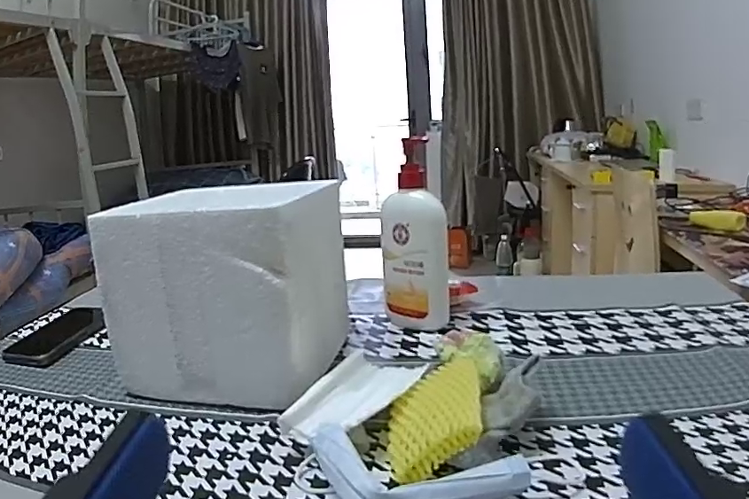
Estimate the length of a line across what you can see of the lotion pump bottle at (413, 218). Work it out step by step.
Actual size ≈ 20.1 cm
Edge pixels: (411, 136), (417, 329)
Size in the image = √((417 - 411)² + (329 - 136)²) = 193 px
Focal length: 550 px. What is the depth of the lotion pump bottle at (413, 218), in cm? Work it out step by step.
Distance = focal length · actual size / size in the image = 550 · 20.1 / 193 = 57.3 cm
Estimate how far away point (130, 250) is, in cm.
39.7
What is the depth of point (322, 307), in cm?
46.5
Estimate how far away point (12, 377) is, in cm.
46.3
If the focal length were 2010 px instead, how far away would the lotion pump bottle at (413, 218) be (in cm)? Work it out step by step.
Distance = focal length · actual size / size in the image = 2010 · 20.1 / 193 = 209.3 cm
